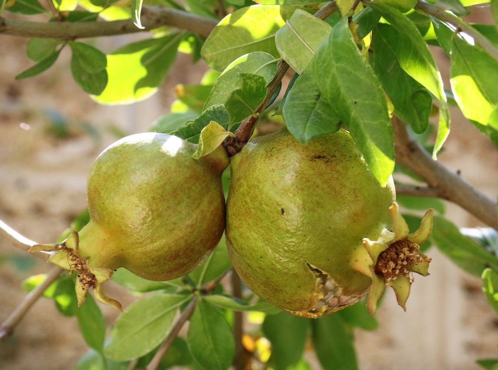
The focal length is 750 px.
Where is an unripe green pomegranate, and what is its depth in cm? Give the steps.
Location: (309, 223)
Edge pixels: (259, 136), (372, 312)
Size in pixels = √((372 - 259)² + (312 - 136)²) = 209 px
Physical size ≈ 8.5 cm
Depth = focal length · physical size / size in pixels = 750 · 8.5 / 209 = 30.5 cm
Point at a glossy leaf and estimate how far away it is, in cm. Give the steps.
Location: (356, 97)
Edge pixels: (329, 35), (388, 178)
Size in pixels = √((388 - 329)² + (178 - 35)²) = 155 px
Physical size ≈ 5.7 cm
Depth = focal length · physical size / size in pixels = 750 · 5.7 / 155 = 27.6 cm
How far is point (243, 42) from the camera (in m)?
0.362
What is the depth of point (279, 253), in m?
0.304
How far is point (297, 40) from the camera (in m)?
0.312
